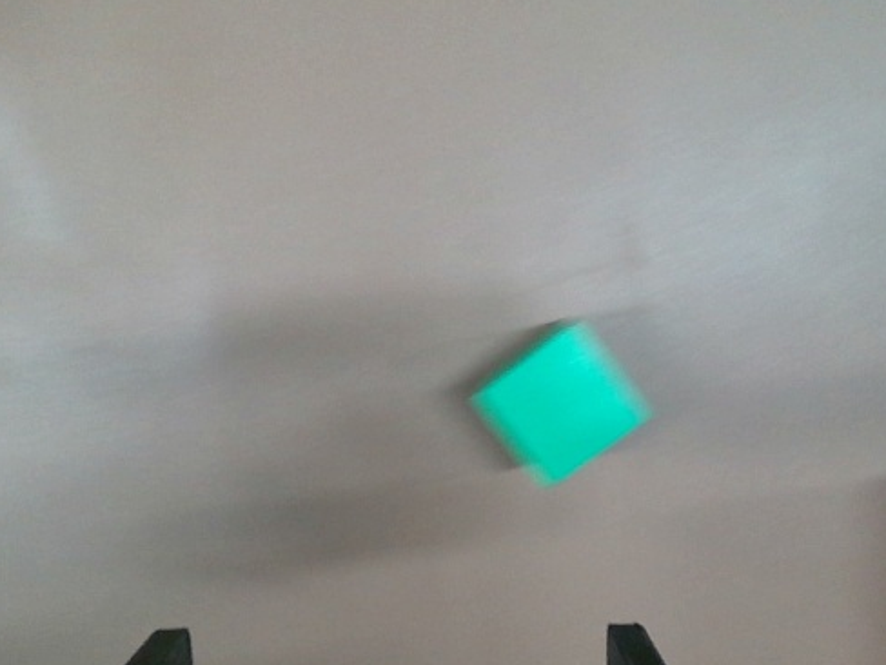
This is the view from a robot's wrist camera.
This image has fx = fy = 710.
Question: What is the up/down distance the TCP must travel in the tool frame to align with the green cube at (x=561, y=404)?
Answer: 3.6 cm up

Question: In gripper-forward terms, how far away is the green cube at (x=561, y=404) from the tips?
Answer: roughly 12.3 cm

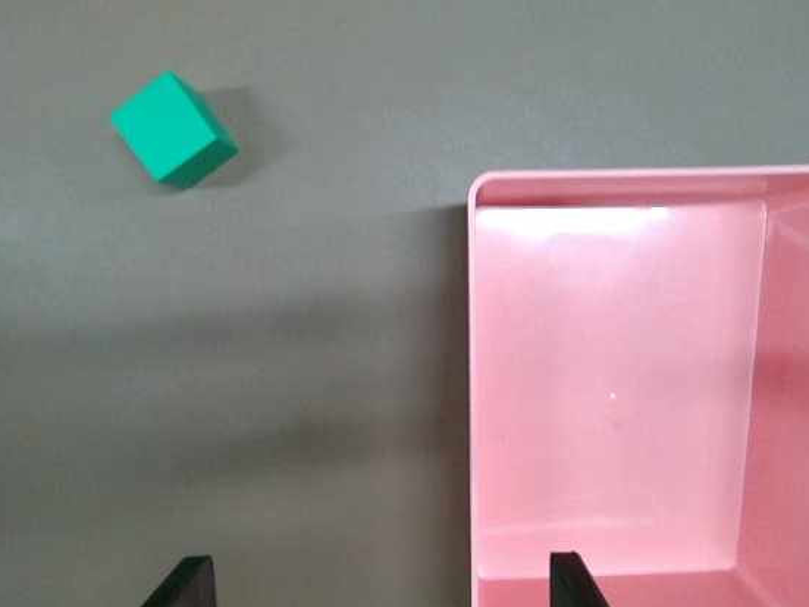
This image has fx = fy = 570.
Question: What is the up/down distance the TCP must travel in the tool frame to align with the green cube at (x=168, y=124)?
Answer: 18.0 cm up

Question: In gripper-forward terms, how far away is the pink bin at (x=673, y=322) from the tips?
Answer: roughly 27.2 cm

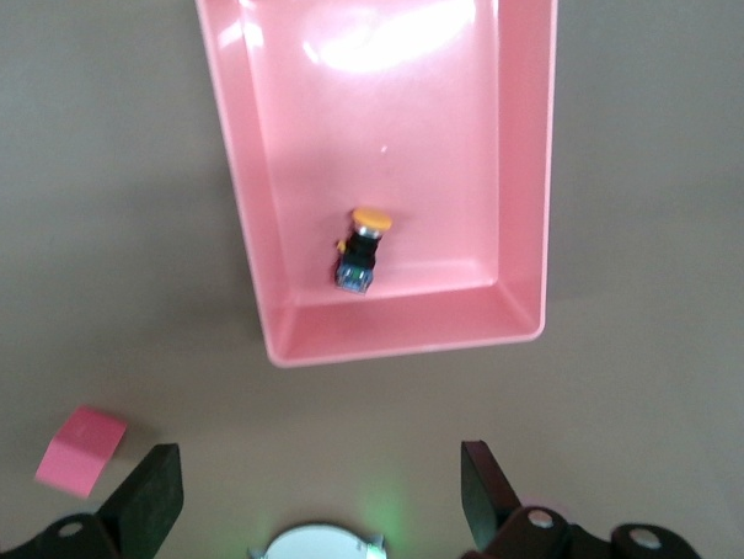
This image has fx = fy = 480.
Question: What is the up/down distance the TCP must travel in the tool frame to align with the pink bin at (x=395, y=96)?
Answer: 19.1 cm up

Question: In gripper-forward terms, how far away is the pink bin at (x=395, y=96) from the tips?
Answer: roughly 29.1 cm

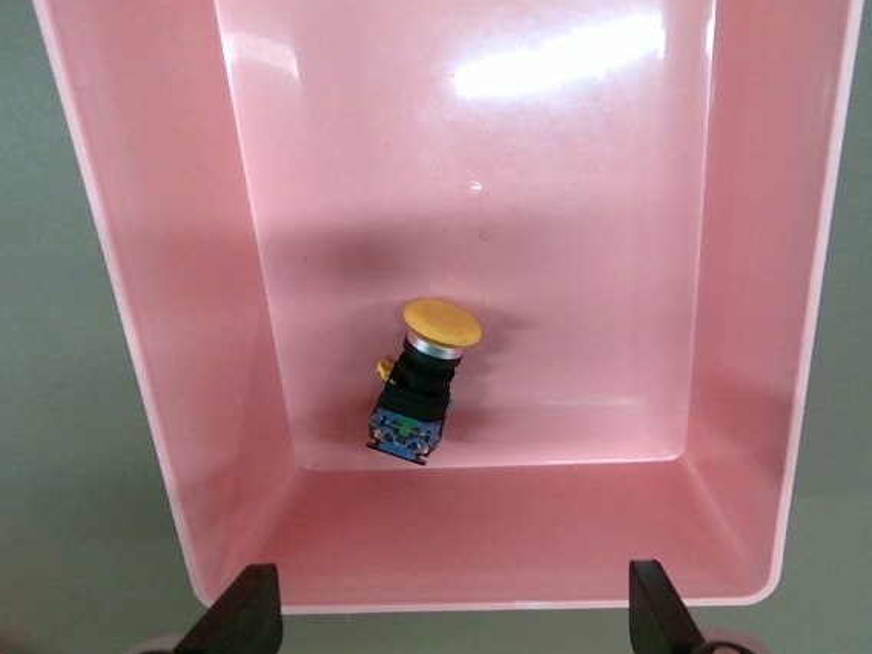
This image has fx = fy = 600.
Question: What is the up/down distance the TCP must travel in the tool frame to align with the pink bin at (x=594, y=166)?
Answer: 13.5 cm up

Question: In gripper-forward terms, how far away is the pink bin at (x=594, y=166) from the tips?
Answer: roughly 13.0 cm

